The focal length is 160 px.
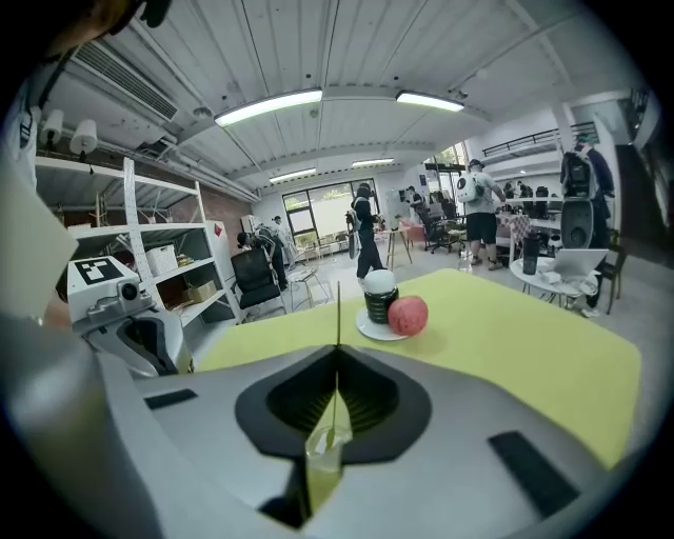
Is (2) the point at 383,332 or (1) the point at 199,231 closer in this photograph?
(2) the point at 383,332

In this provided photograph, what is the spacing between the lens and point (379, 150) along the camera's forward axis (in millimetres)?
2988

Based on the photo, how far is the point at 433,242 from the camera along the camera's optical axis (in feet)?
10.513

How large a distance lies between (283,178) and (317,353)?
4093mm

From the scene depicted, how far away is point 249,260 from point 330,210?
2600mm

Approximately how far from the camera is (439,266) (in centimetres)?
226.4

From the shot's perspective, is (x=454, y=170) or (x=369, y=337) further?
(x=454, y=170)

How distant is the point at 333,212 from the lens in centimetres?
388.6

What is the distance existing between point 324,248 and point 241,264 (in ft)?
8.021

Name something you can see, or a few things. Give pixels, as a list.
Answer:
- cup [321, 455]
- handle [338, 312]

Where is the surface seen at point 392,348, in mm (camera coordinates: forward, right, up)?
(250, 95, -144)

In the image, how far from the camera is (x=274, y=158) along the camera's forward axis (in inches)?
108.71

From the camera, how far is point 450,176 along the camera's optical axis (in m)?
3.704

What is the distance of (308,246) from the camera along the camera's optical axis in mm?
4015

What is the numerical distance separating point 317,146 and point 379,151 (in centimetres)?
137.3

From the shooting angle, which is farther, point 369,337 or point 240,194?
point 240,194

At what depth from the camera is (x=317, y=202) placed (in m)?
3.813

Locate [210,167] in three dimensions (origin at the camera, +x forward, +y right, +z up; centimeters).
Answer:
(208.9, -227.5, 177.0)
